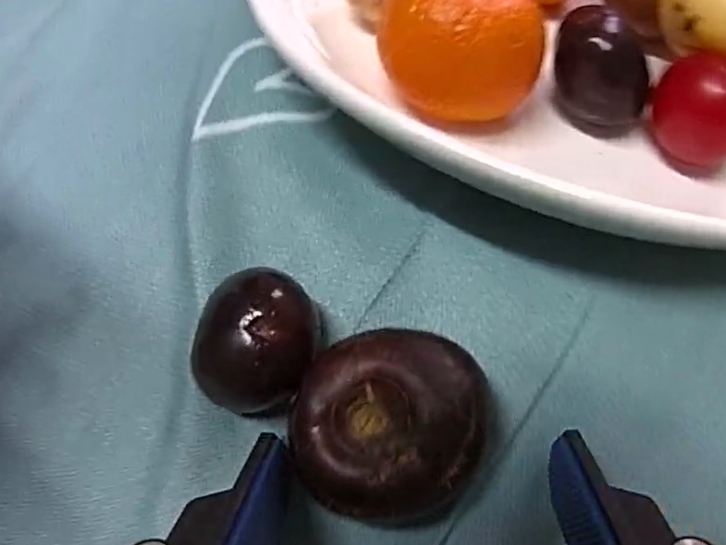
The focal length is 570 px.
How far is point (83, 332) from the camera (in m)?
0.134
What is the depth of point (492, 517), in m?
0.117
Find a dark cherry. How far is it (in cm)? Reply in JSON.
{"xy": [601, 66], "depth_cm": 13.7}
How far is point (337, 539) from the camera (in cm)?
11.5
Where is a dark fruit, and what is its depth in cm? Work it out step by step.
Pixel: (391, 412)
Opposite edges: (291, 413), (485, 438)
Size in the image = sqrt((485 - 291)^2 + (438 - 413)^2) = 196 px
True size: about 3.9 cm
Distance = focal length * true size / size in the image = 570 * 3.9 / 196 = 11.3 cm
